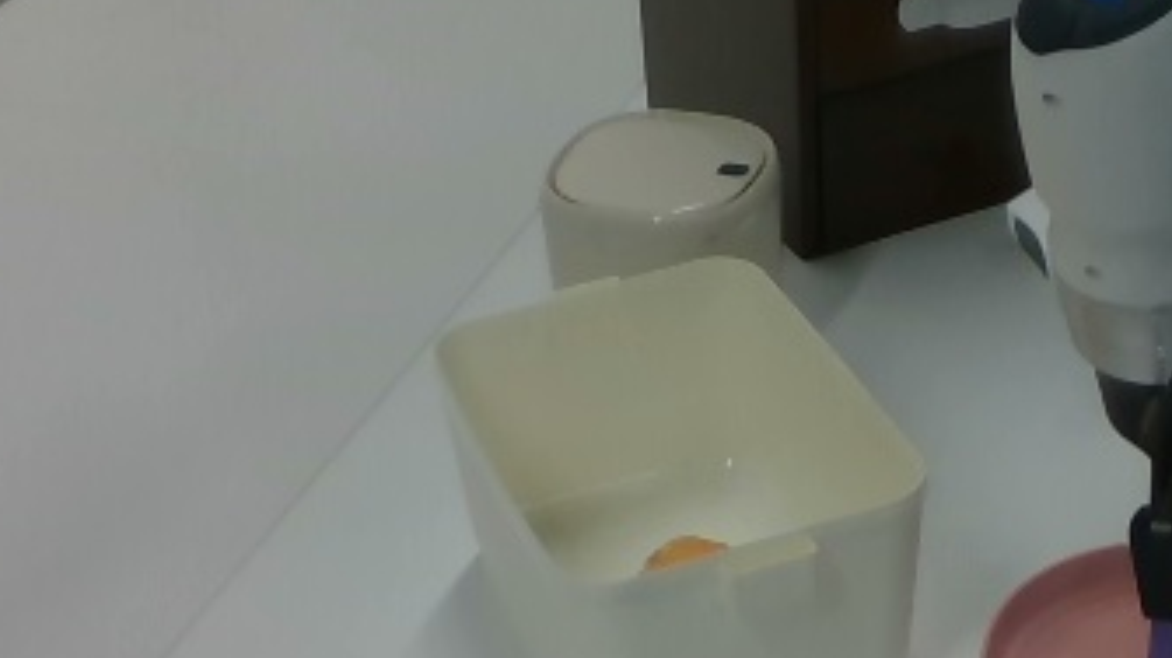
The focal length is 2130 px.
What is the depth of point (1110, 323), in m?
0.837
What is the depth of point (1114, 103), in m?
0.749
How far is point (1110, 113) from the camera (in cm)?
75.3
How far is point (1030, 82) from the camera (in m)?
0.767
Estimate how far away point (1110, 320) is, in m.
0.835
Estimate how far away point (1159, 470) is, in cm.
90.7
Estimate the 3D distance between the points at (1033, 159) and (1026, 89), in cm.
3.4
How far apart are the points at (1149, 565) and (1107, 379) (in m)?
0.084
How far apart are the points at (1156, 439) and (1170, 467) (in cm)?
1.7
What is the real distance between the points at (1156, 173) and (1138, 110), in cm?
2.9
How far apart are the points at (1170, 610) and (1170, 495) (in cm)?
5.4
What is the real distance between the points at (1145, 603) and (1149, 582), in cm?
1.4
